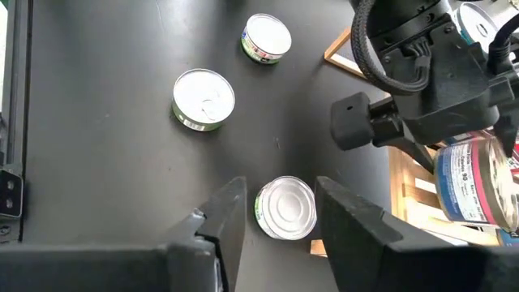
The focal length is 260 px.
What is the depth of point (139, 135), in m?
0.348
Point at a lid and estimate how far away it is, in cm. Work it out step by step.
Location: (203, 89)
Edge pixels: (173, 96), (233, 96)
Apparent span = 233 - 173 = 60 px
True span ~ 8.3 cm
Depth = focal length * true span / apparent span = 260 * 8.3 / 60 = 36.0 cm
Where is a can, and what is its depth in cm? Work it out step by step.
Location: (265, 35)
Edge pixels: (244, 28), (287, 50)
Apparent span = sqrt((287 - 244)**2 + (50 - 28)**2) = 48 px
True span ~ 8.2 cm
Depth = focal length * true span / apparent span = 260 * 8.2 / 48 = 44.4 cm
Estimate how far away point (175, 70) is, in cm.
40.2
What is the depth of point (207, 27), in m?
0.455
